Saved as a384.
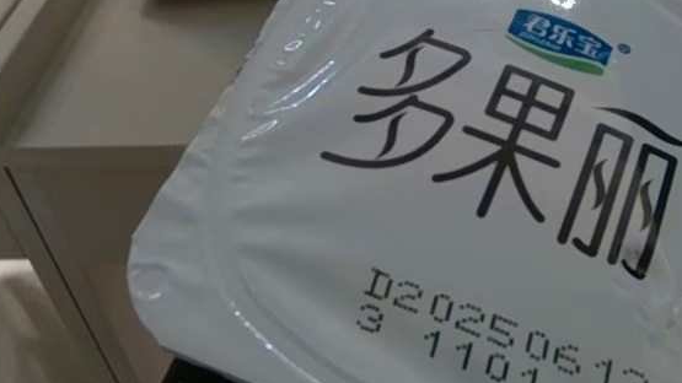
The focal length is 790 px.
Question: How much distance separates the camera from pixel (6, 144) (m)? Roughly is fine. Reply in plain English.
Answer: It's 0.42 m away.

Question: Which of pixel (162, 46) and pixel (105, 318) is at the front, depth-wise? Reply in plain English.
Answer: Pixel (162, 46) is closest.

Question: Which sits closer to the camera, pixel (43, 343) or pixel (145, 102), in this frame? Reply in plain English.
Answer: Pixel (145, 102) sits closer.

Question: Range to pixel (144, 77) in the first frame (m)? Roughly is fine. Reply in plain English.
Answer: Depth: 0.45 m.

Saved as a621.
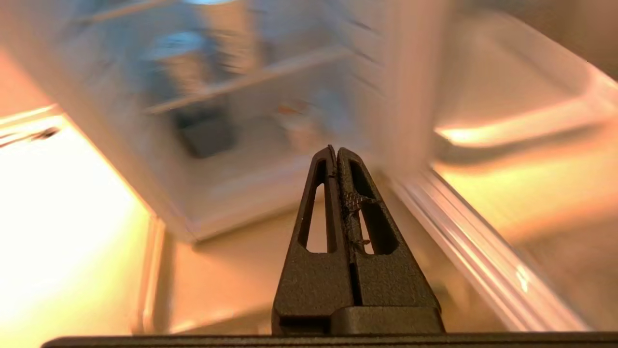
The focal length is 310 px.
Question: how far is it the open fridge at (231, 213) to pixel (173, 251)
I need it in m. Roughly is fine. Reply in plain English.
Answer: Around 0.13 m, point to point.

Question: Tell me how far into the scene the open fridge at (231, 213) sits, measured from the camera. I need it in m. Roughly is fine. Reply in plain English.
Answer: Maybe 0.48 m.

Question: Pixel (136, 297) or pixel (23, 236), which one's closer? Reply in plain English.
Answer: Pixel (136, 297) is closer to the camera.

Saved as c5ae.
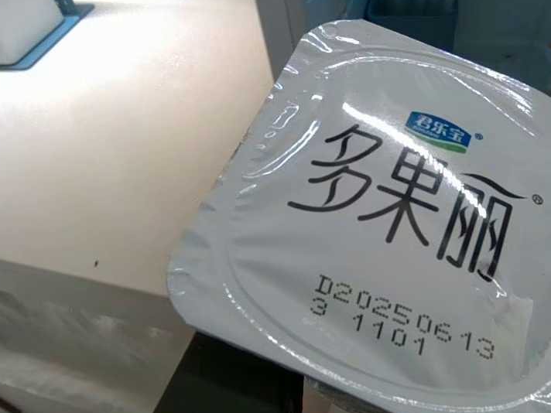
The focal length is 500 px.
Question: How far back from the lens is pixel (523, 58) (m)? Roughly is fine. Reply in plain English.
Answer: 0.50 m, roughly.

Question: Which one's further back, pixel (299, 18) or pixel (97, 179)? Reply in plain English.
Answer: Pixel (97, 179) is the farther one.

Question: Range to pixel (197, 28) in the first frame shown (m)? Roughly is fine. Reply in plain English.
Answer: It's about 0.48 m away.

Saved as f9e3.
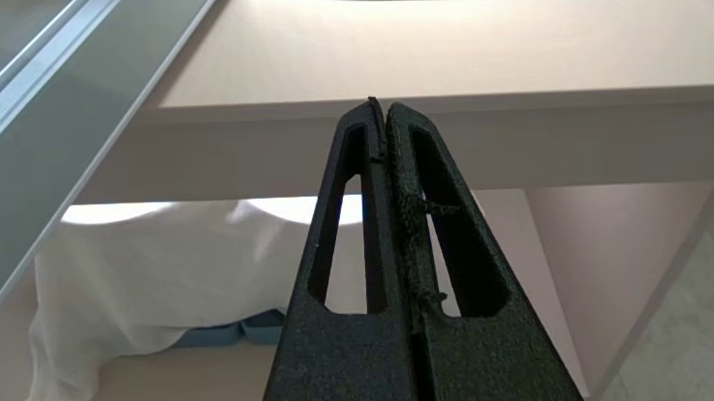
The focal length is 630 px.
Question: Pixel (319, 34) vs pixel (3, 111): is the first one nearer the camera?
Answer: no

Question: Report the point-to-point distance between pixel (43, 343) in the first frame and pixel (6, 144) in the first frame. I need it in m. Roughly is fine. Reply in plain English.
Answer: Best guess: 0.37 m.

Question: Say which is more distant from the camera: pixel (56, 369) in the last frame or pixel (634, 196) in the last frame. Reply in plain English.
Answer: Pixel (56, 369) in the last frame is deeper.

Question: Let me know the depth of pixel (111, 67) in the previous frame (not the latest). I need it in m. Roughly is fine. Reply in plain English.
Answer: It's 0.75 m away.

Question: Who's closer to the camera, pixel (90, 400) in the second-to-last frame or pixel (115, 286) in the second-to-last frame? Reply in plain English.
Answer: pixel (115, 286) in the second-to-last frame

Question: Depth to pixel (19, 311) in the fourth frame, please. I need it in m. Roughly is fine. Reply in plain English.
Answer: About 0.84 m from the camera.

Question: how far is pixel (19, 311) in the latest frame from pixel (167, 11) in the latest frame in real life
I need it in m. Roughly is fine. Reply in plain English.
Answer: Roughly 0.62 m.

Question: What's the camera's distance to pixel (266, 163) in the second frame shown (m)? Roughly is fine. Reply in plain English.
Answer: Somewhere near 0.53 m.

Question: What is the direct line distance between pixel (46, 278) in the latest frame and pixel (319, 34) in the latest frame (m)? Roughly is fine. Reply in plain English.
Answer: Looks like 0.46 m.

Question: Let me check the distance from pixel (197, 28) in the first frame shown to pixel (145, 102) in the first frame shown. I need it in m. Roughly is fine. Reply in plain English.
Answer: About 0.07 m, straight-line.

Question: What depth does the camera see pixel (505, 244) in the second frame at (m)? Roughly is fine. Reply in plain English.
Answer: 0.36 m, roughly.

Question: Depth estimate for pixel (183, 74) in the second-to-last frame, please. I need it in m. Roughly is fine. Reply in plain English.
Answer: Somewhere near 0.70 m.

